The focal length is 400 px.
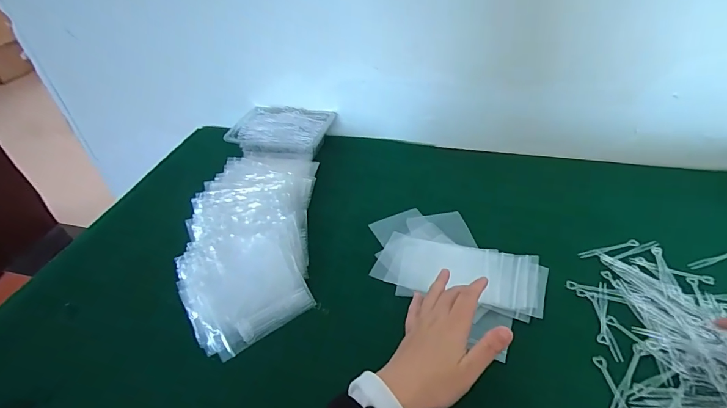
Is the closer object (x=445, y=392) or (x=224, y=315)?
(x=445, y=392)

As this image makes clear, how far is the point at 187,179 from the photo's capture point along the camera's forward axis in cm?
80.9

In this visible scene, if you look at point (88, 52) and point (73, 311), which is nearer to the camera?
point (73, 311)

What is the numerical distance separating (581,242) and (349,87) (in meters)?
0.530

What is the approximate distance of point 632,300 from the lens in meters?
0.458

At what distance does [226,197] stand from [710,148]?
29.47 inches

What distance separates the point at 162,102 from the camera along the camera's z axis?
1290 mm

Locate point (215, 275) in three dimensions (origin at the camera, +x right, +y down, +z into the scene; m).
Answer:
(-0.172, 0.083, 0.468)

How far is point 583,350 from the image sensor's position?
432 millimetres

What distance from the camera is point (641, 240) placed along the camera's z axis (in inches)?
20.86

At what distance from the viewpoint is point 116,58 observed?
106.9cm

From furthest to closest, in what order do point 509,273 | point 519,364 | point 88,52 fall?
point 88,52 → point 509,273 → point 519,364

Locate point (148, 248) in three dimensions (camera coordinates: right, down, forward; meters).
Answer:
(-0.396, 0.083, 0.739)

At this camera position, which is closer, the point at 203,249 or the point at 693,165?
the point at 203,249

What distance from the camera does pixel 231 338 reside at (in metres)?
0.451

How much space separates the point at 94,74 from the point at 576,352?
44.91 inches

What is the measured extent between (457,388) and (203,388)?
0.565 m

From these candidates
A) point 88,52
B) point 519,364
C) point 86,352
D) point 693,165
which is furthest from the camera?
point 88,52

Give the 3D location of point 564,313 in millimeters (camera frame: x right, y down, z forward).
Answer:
(227, 123, 456)

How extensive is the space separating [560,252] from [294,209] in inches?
13.81

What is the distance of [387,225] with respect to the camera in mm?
581

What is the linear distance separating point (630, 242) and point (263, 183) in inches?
19.63

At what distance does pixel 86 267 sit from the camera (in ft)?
1.910
